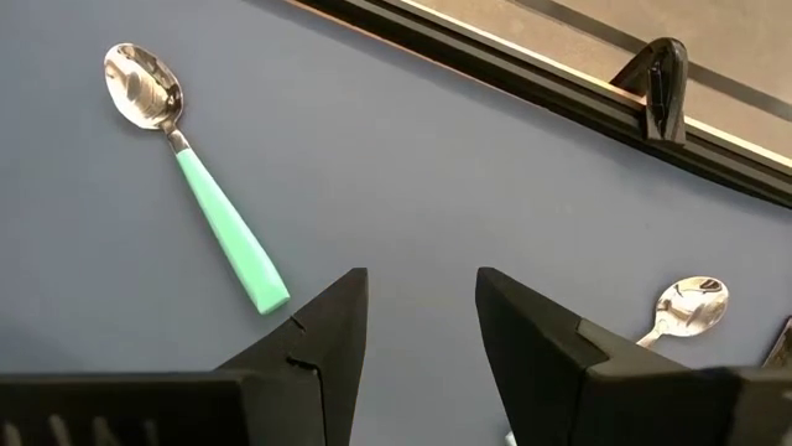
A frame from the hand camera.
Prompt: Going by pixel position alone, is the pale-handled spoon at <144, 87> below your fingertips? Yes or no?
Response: no

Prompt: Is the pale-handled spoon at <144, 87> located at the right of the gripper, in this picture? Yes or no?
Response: no

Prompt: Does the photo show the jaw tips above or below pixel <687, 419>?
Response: above

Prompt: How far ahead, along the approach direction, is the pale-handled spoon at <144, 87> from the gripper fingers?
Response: approximately 16.7 centimetres

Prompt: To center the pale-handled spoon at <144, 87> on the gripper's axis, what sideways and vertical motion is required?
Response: left 16.8 centimetres / up 4.7 centimetres

